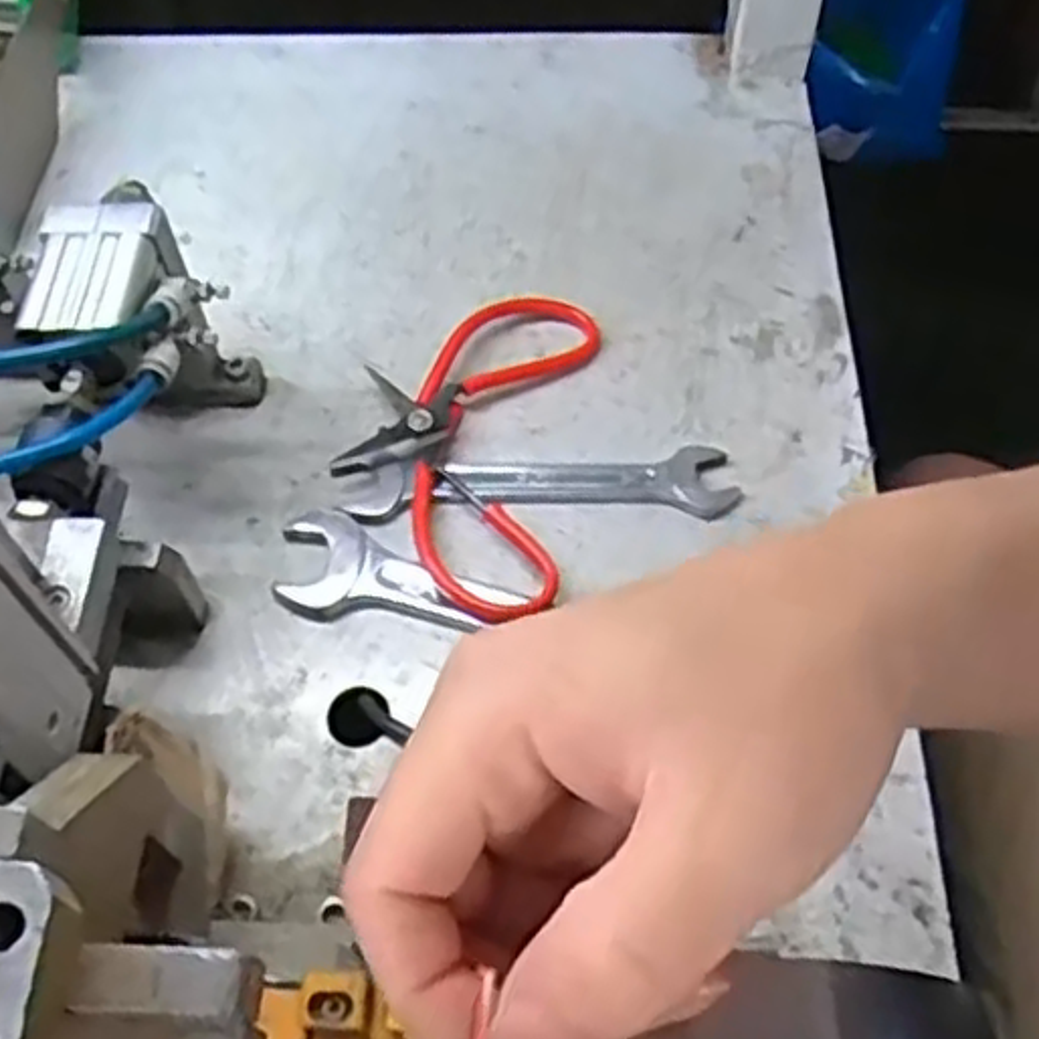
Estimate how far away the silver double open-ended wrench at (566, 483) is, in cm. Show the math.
Opposite edges: (342, 505), (737, 505)
Actual span across the view ~ 15.8 cm
Apparent span = 737 - 342 = 395 px
Focal length ~ 1160 px
Depth = focal length * actual span / apparent span = 1160 * 15.8 / 395 = 46.4 cm
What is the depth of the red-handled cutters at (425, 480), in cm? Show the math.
Opposite edges: (603, 335), (413, 546)
Actual span across the view ~ 11.6 cm
Apparent span = sqrt((603 - 413)**2 + (546 - 335)**2) = 284 px
Depth = focal length * actual span / apparent span = 1160 * 11.6 / 284 = 47.4 cm
